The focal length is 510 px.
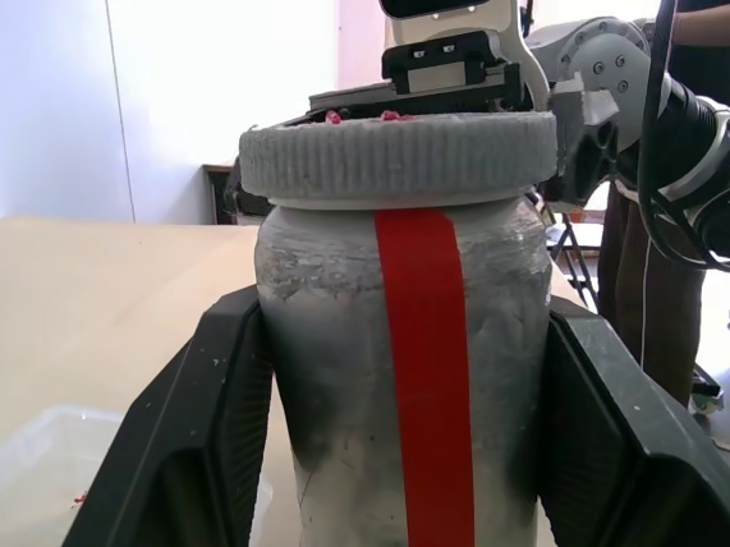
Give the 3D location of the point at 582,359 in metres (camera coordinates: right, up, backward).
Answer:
(0.030, -0.012, -0.070)

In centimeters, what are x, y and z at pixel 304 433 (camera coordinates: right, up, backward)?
(-1.0, -2.6, -8.1)

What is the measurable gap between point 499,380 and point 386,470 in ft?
0.069

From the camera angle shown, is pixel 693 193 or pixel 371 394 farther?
pixel 693 193

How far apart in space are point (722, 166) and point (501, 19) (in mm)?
189

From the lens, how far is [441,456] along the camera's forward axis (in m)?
0.071

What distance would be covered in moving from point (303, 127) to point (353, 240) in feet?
0.054

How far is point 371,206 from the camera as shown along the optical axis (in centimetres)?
6.7

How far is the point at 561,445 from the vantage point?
7.3 cm

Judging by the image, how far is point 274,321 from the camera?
0.255 ft

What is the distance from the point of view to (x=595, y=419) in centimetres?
6.4

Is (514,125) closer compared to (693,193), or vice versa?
(514,125)

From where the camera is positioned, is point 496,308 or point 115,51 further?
point 115,51

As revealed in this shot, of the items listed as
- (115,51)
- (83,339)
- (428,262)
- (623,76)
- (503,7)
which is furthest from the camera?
(115,51)

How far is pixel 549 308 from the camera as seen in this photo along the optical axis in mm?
78

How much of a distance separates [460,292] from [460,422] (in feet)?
0.061

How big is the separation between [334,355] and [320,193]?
0.023 metres

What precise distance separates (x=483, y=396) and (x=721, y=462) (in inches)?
1.10

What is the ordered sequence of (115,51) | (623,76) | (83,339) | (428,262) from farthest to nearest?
(115,51)
(83,339)
(623,76)
(428,262)

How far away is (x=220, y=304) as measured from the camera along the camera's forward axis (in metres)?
0.084

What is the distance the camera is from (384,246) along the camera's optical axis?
0.066 m

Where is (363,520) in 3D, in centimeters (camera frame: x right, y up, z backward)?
(0.0, -3.8, -7.8)

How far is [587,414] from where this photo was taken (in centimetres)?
6.5
